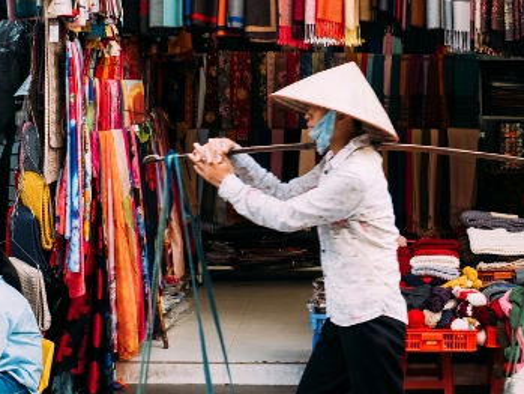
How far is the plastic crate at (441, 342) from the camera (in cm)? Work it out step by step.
Opposite edges: (405, 340), (477, 340)
True size: about 35.8 cm
Apparent size = 477 - 405 = 72 px
Focal length: about 1290 px
Depth = focal length * true size / apparent size = 1290 * 35.8 / 72 = 641.4 cm
